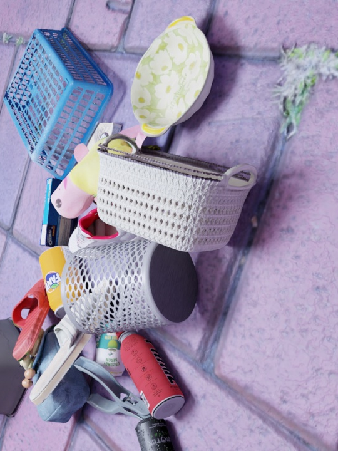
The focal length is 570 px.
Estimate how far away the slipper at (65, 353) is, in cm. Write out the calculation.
Edges: (78, 328), (30, 398)
Physical span across the view ≈ 16.2 cm
Apparent span = √((78 - 30)² + (398 - 328)²) = 85 px
Distance from the camera = focal length × physical span / apparent span = 570 × 16.2 / 85 = 108.6 cm
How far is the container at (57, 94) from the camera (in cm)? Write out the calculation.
Edges: (81, 45), (28, 155)
Physical span across the view ≈ 28.5 cm
Apparent span = √((81 - 28)² + (155 - 45)²) = 122 px
Distance from the camera = focal length × physical span / apparent span = 570 × 28.5 / 122 = 133.2 cm
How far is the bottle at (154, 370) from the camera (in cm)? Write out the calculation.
Edges: (127, 332), (172, 415)
Physical span across the view ≈ 16.5 cm
Apparent span = √((172 - 127)² + (415 - 332)²) = 94 px
Distance from the camera = focal length × physical span / apparent span = 570 × 16.5 / 94 = 100.1 cm
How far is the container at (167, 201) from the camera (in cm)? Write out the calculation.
Edges: (99, 146), (256, 183)
Physical span across the view ≈ 25.6 cm
Apparent span = √((256 - 99)² + (183 - 146)²) = 161 px
Distance from the camera = focal length × physical span / apparent span = 570 × 25.6 / 161 = 90.6 cm
